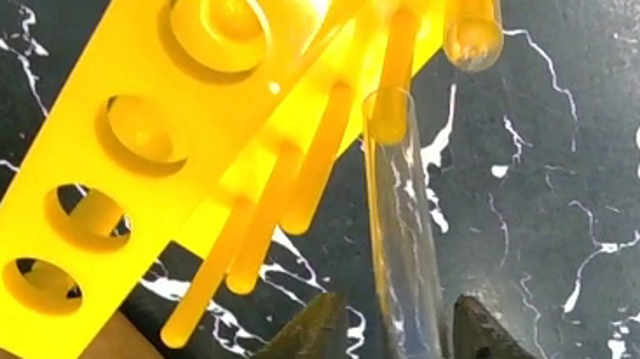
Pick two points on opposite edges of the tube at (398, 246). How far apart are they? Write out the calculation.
Physical size ≈ 1.2 cm
Opposite edges: (372, 249), (432, 244)
Apparent size = √((432 − 372)² + (249 − 244)²) = 60 px
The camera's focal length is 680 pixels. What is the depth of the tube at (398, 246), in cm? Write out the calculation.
Depth = focal length × physical size ÷ apparent size = 680 × 1.2 ÷ 60 = 13.6 cm
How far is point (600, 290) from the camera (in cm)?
28.7
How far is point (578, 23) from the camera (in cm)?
22.0
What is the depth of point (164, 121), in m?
0.155
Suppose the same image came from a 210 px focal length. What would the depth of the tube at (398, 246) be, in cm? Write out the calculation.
Depth = focal length × physical size ÷ apparent size = 210 × 1.2 ÷ 60 = 4.2 cm
